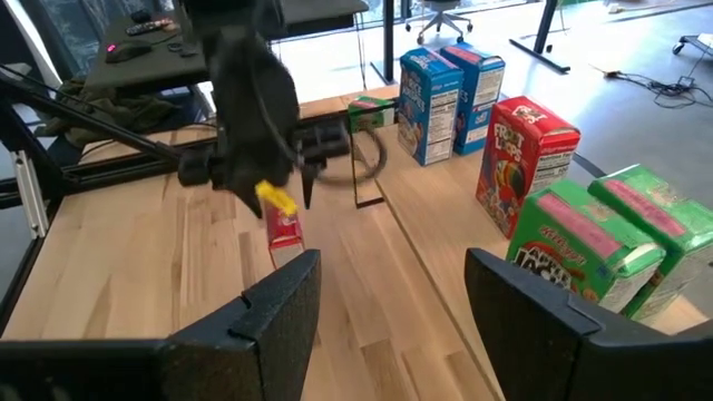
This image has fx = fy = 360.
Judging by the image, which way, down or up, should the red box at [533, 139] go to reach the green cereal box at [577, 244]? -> down
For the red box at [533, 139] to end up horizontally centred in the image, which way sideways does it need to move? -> left
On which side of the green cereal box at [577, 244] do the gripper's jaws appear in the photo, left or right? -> left
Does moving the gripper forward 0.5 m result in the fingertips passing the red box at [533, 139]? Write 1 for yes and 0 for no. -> 1
